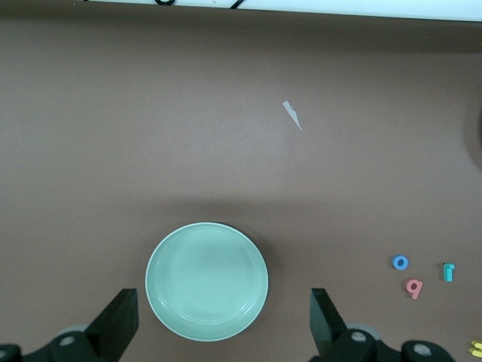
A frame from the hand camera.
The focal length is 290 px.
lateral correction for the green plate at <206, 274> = Left
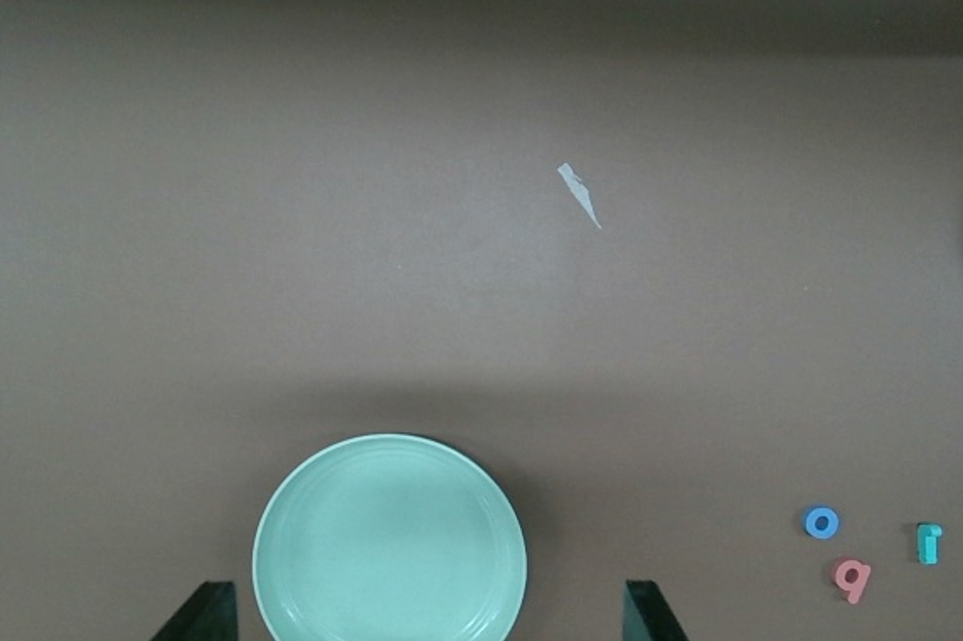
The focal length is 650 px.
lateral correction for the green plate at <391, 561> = Left
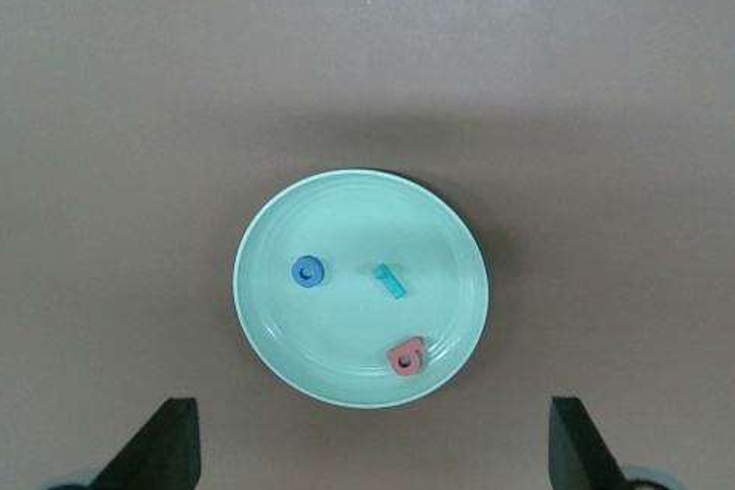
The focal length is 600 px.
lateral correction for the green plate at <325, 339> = Left
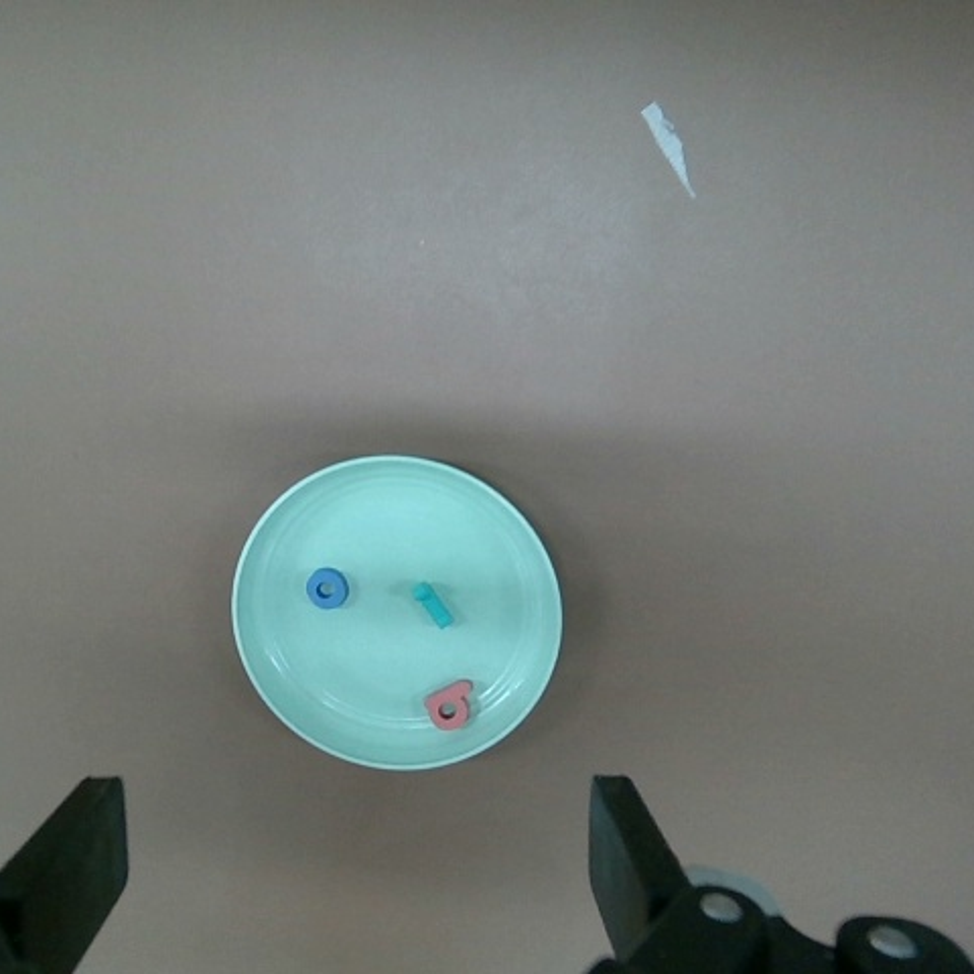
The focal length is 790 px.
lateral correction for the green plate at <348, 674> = Left
